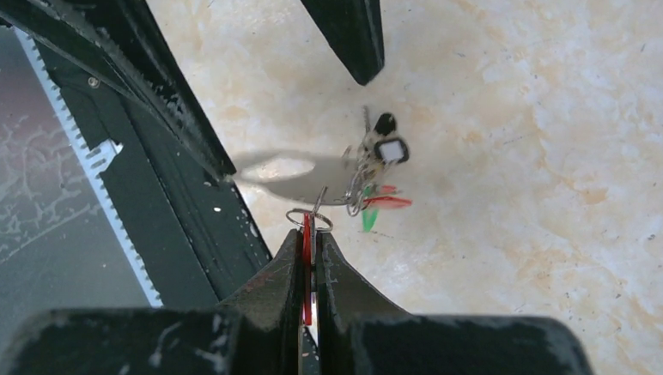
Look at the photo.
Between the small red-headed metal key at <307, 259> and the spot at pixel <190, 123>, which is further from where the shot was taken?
the small red-headed metal key at <307, 259>

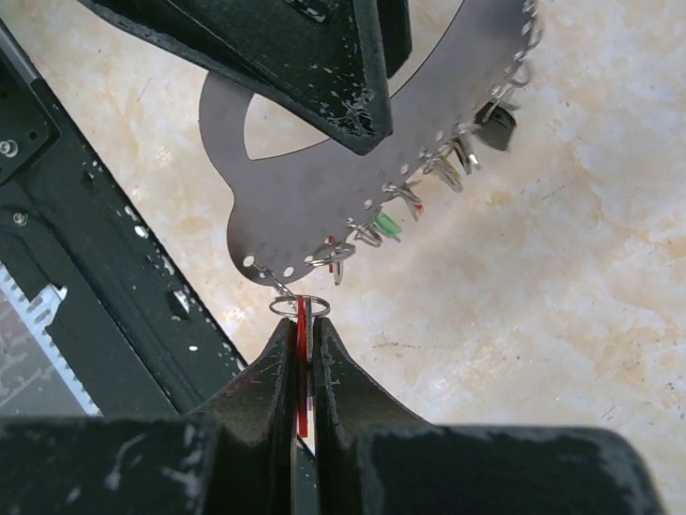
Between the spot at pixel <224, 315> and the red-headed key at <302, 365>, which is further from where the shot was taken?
the spot at pixel <224, 315>

